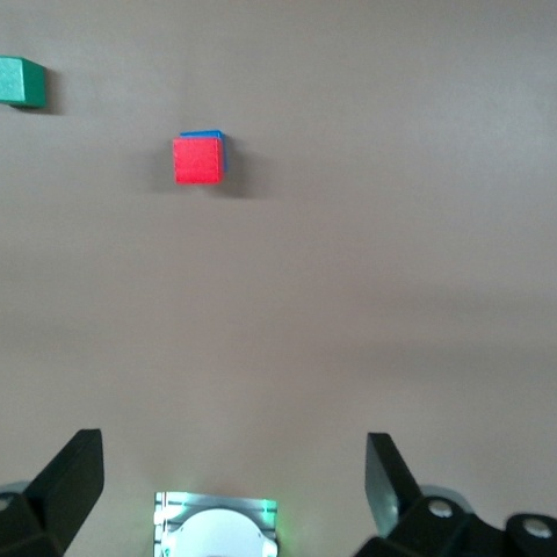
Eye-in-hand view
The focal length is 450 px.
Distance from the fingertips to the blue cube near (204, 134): 44 cm.
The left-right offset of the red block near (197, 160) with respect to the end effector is 6 cm left.
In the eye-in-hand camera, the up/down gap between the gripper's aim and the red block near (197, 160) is 15 cm up.
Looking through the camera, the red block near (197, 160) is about 50 cm away.
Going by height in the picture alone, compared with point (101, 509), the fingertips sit higher.
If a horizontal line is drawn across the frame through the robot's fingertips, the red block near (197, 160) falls above it.
